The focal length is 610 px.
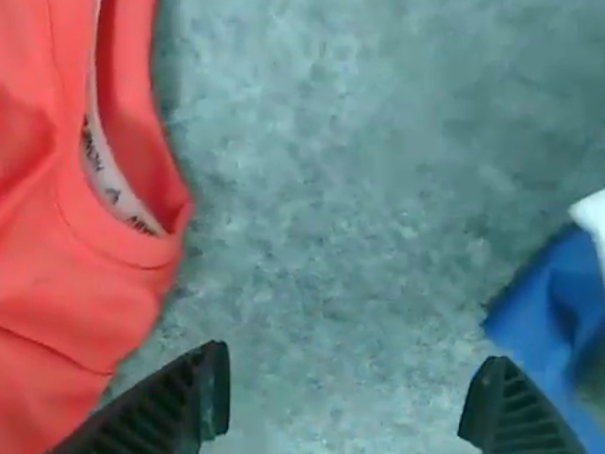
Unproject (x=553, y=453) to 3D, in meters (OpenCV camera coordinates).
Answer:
(0.038, 0.035, 0.096)

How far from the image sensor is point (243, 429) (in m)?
0.243

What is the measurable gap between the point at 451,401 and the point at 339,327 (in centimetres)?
5.7

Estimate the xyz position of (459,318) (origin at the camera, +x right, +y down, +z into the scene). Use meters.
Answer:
(0.058, 0.034, 0.231)

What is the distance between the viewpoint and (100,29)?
0.605 feet

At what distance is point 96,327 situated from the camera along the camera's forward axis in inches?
8.69

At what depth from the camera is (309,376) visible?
0.236 metres

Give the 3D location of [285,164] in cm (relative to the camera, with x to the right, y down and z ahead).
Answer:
(-0.6, -2.1, 20.5)

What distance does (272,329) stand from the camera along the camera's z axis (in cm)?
22.8

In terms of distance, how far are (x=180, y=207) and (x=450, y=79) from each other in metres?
0.096

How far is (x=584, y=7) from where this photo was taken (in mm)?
195

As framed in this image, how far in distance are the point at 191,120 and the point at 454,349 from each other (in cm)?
12.9

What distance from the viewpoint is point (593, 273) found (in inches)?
8.17

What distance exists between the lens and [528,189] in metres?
0.215

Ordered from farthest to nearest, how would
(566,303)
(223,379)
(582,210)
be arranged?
(566,303) → (582,210) → (223,379)

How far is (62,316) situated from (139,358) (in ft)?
0.107

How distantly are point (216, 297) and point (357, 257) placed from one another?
0.053 m

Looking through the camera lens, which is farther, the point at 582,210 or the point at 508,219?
the point at 508,219

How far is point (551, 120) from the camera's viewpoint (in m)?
0.207

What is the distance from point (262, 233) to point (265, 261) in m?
0.011

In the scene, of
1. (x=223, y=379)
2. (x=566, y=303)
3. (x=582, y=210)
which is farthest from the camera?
(x=566, y=303)

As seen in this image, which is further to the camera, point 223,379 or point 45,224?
point 45,224

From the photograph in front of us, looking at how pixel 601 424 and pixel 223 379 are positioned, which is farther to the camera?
pixel 601 424
